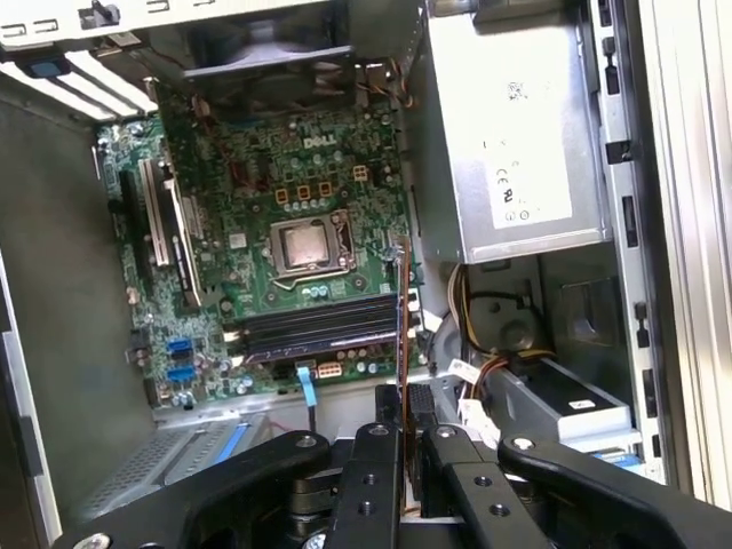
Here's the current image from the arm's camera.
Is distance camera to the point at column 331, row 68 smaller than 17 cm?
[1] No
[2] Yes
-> 1
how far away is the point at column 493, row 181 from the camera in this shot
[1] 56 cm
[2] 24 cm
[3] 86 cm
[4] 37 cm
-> 2
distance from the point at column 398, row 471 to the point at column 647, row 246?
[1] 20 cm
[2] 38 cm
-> 1
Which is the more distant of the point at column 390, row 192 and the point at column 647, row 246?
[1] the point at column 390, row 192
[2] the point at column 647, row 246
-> 1
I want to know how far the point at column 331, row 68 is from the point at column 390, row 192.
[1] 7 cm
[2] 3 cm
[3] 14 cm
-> 3
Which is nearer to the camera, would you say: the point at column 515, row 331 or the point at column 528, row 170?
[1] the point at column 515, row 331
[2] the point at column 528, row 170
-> 2
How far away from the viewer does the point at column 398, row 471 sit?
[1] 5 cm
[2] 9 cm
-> 2
